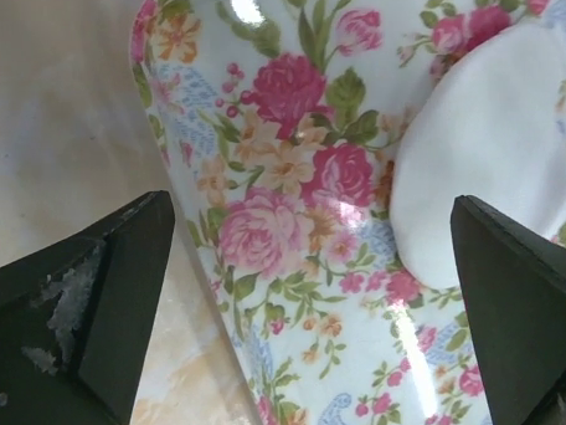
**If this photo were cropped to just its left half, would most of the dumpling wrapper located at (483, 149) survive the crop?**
no

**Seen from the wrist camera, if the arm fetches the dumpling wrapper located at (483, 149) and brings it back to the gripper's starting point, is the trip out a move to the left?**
no

